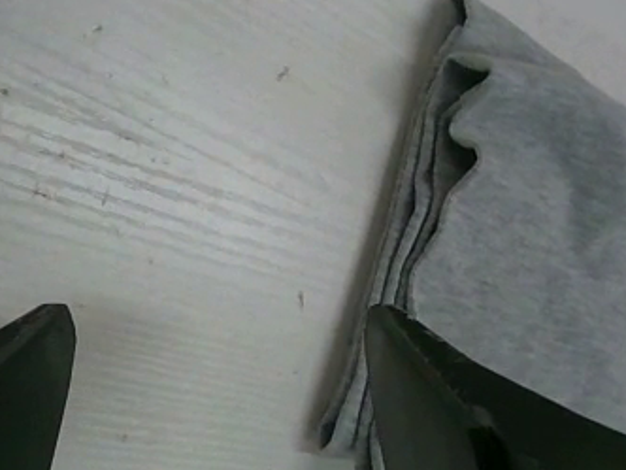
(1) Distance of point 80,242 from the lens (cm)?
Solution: 17.2 cm
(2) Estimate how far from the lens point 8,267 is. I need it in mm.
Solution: 162 mm
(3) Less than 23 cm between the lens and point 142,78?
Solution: yep
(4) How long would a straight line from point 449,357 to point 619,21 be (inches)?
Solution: 9.7 in
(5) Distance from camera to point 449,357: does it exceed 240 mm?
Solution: nope
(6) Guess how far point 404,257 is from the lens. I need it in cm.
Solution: 22.7 cm
